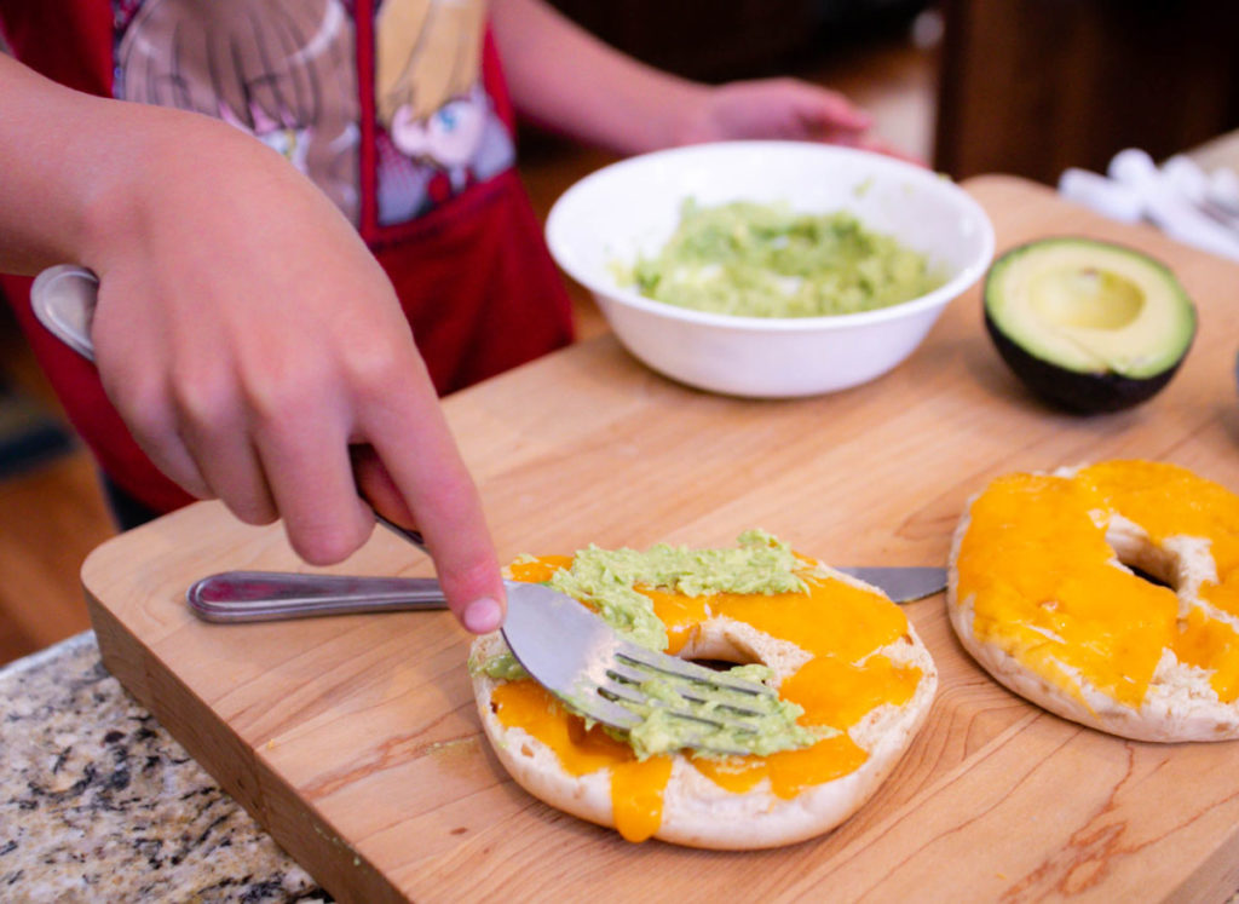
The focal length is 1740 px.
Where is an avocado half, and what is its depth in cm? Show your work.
Location: (1087, 321)
Edge pixels: (985, 289), (1186, 351)
Apparent size = sqrt((1186 - 985)^2 + (351 - 289)^2) = 210 px
Physical size ≈ 6.9 cm
Distance from the camera = focal length * physical size / apparent size = 1740 * 6.9 / 210 = 57.2 cm
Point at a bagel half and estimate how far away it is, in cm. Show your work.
Location: (731, 793)
Edge pixels: (505, 763), (935, 673)
Apparent size = sqrt((935 - 505)^2 + (763 - 673)^2) = 439 px
Physical size ≈ 10.8 cm
Distance from the camera = focal length * physical size / apparent size = 1740 * 10.8 / 439 = 42.8 cm
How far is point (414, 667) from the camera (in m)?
0.471
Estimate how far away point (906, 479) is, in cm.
55.1
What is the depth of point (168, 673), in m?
0.468
